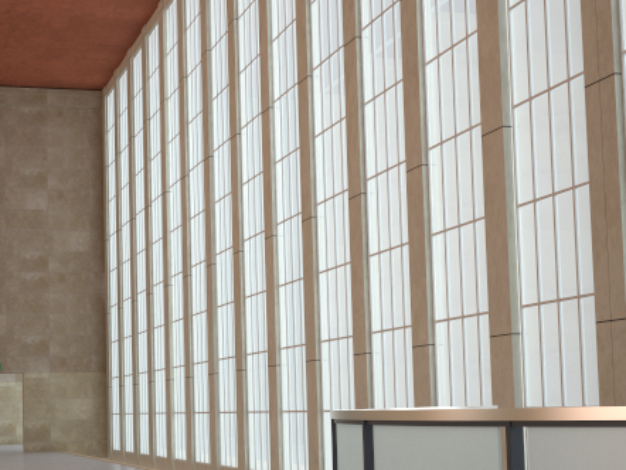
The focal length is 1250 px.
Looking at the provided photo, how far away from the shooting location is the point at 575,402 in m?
19.4

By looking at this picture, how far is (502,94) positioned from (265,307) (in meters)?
14.7

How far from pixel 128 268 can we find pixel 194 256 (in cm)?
1231

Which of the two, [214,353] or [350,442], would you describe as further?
[214,353]

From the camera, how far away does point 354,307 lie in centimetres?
2792

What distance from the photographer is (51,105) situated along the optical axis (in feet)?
196

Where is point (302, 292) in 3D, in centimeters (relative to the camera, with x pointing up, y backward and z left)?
(-146, -3184, 28)

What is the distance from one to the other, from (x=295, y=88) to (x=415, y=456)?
2383cm

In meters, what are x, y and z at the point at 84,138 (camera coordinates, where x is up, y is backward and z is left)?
(4.67, -60.16, 11.03)

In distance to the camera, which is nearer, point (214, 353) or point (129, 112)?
point (214, 353)

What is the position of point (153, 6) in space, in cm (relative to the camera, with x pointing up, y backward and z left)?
(879, -4855, 616)

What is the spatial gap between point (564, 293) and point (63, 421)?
41.9 m

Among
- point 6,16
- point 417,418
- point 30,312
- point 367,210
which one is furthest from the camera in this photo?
point 30,312

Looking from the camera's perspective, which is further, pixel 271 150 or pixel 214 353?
pixel 214 353

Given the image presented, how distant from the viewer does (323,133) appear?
30465 mm

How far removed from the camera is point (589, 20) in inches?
750

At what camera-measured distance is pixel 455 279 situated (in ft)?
77.0

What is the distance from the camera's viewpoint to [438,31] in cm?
2438

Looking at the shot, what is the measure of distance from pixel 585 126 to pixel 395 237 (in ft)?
24.3

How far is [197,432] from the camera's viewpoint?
1660 inches

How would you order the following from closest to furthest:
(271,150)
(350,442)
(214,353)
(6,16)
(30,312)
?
(350,442) < (271,150) < (214,353) < (6,16) < (30,312)

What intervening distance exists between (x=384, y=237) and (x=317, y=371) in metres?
4.99

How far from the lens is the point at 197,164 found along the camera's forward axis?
139 feet
